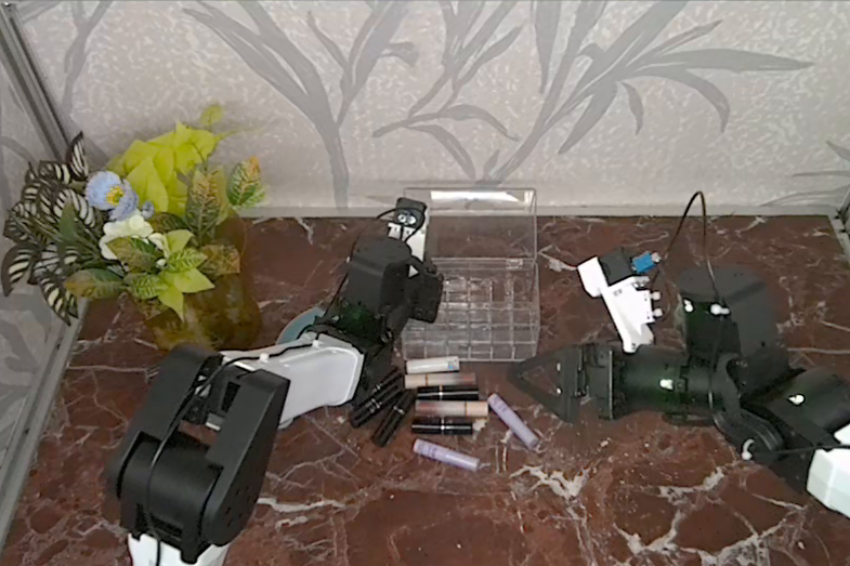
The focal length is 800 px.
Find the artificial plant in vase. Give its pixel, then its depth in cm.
(152, 231), 89.2 cm
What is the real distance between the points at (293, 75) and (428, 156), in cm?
23.2
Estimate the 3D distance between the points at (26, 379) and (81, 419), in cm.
14.7
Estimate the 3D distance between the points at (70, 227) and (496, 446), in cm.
55.8
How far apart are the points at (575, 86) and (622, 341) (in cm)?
53.9
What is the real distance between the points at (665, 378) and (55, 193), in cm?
69.7
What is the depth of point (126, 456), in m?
0.565
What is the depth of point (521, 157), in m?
1.204
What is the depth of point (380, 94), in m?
1.115
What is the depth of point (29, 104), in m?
1.073
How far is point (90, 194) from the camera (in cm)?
87.8
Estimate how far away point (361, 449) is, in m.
0.978
